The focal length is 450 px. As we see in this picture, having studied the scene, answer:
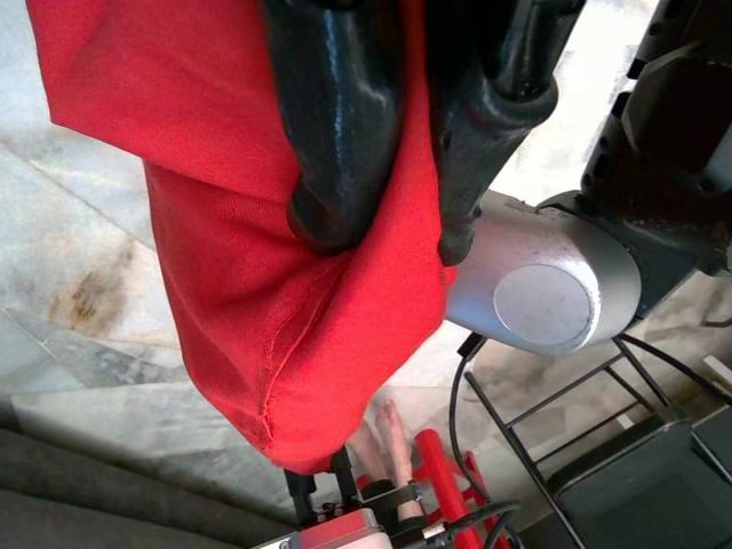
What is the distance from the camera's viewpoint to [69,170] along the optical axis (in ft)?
2.457

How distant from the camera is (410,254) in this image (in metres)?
0.069

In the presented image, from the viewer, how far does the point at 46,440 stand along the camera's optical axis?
1.052 metres

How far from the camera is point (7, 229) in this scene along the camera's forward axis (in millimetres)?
773

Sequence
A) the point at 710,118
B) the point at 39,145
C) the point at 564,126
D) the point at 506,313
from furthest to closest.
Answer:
the point at 564,126 → the point at 39,145 → the point at 506,313 → the point at 710,118

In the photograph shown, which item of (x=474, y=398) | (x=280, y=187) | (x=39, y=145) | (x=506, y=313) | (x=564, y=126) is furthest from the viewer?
(x=474, y=398)

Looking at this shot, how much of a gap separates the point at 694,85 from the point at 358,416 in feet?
0.742

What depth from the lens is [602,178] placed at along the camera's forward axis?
0.266 metres

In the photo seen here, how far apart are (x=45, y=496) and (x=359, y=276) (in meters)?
1.114

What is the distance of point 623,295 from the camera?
0.260m

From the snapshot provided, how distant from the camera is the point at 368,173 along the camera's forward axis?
0.206 feet

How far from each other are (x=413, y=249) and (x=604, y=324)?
22.9 centimetres

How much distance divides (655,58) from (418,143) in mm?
264

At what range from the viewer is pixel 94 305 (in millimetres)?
899

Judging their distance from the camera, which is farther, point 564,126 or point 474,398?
point 474,398

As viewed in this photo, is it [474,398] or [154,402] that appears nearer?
[154,402]

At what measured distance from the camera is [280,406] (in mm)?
97

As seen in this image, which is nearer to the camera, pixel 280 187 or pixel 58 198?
pixel 280 187

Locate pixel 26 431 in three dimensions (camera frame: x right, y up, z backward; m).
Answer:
(-0.779, -0.357, -1.021)

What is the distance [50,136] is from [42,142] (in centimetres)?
1.7

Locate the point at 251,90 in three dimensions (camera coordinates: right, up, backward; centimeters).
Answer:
(-2.2, 3.3, -8.2)

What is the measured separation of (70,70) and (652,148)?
255 millimetres

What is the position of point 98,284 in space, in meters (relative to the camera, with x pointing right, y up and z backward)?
(-0.529, -0.019, -0.878)
